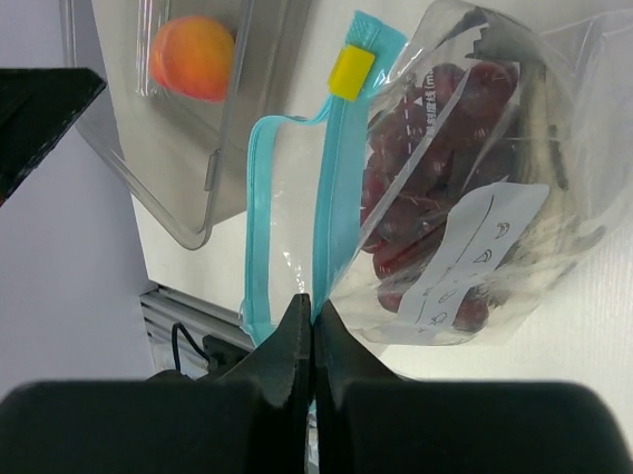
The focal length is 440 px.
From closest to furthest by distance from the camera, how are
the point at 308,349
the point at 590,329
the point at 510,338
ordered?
the point at 308,349, the point at 590,329, the point at 510,338

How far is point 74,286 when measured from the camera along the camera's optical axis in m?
0.683

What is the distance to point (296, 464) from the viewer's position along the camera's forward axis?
0.059m

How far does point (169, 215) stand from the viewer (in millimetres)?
430

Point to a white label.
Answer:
(475, 250)

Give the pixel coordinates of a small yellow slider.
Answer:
(349, 70)

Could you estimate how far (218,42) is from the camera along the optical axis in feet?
1.262

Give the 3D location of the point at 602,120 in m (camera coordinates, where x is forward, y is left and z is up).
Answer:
(0.231, -0.152, 0.062)

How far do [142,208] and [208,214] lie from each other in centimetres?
33.9

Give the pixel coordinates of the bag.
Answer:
(492, 144)

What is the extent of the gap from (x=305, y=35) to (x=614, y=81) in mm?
233

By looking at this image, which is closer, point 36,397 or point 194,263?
point 36,397

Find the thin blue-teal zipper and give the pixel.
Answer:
(260, 224)

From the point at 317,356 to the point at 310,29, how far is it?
0.332 metres

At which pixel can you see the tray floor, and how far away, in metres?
(179, 190), 0.470 metres

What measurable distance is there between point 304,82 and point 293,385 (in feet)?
1.133

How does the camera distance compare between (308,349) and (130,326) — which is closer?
(308,349)

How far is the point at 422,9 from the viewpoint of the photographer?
0.294 metres

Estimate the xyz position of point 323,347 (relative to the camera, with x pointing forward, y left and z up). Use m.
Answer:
(0.098, -0.002, -0.025)

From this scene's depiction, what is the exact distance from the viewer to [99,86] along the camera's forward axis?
0.247 m

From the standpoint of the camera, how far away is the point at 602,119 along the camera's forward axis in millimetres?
231

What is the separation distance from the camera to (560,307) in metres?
0.278
